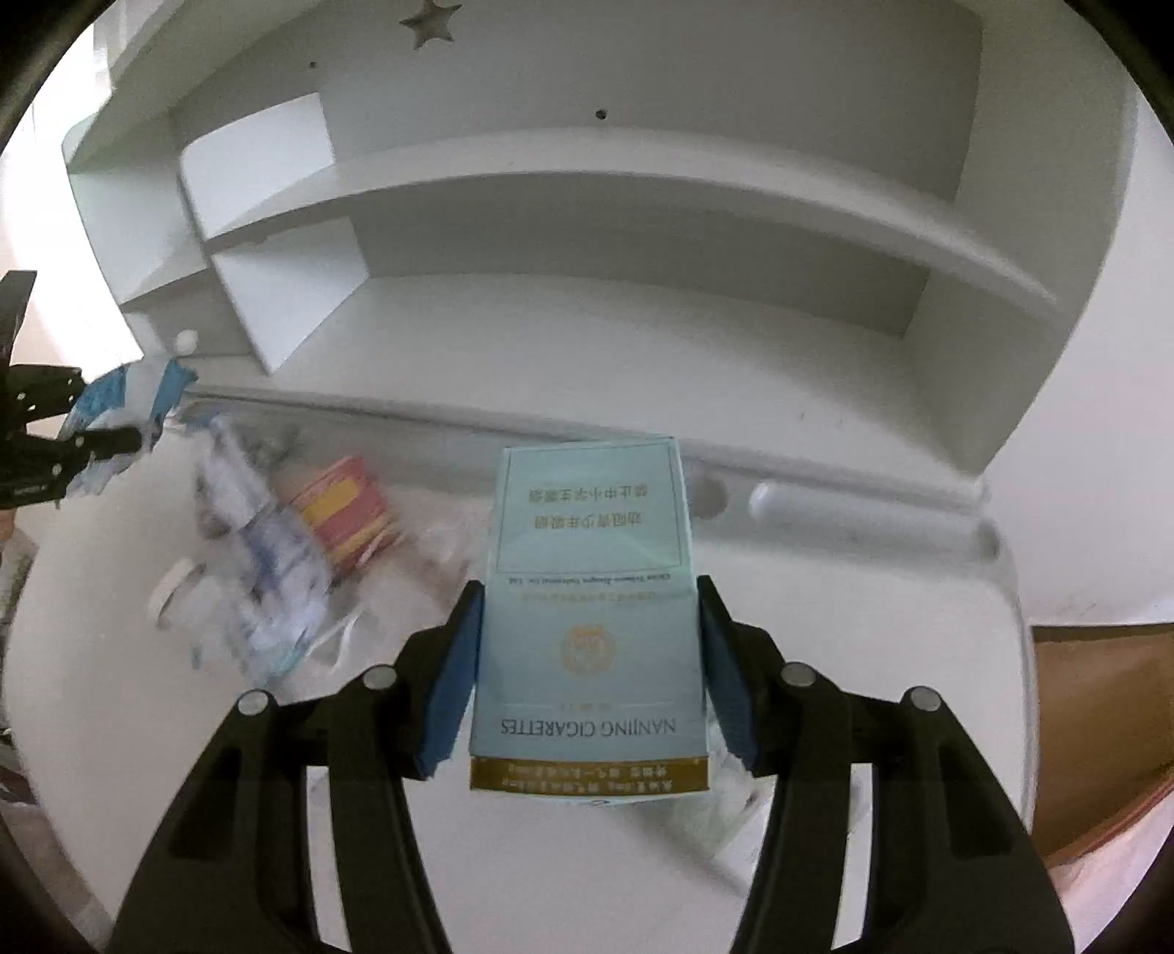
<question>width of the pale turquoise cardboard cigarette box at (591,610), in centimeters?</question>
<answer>5.9 cm</answer>
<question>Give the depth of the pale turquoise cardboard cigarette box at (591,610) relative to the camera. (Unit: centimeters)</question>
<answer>12.0 cm</answer>
